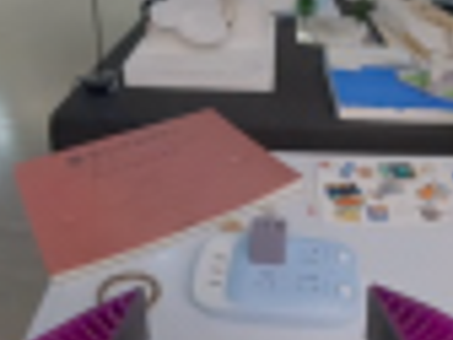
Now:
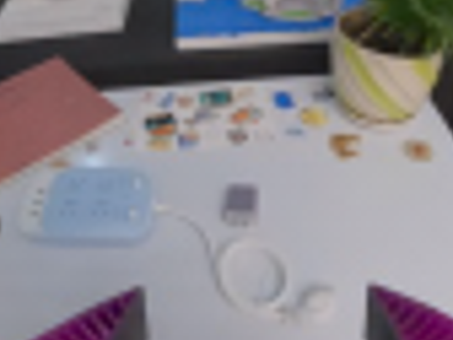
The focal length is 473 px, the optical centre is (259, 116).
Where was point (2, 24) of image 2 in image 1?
[133, 67]
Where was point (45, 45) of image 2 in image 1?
[187, 96]
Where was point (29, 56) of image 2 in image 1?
[172, 105]
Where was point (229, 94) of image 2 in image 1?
[410, 168]
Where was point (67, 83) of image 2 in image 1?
[228, 139]
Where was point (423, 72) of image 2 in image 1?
out of view
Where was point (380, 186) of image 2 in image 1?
out of view
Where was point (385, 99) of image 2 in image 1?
out of view
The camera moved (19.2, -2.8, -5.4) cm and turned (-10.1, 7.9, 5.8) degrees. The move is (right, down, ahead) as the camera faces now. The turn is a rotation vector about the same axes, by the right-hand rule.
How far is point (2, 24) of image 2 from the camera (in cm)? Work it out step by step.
Match in image 1: (133, 67)
Lens distortion: too large to triangulate
Depth by eye ≈ 102.0 cm
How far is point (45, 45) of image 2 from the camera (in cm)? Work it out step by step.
Match in image 1: (187, 96)
Lens distortion: too large to triangulate
Depth by eye ≈ 101.0 cm
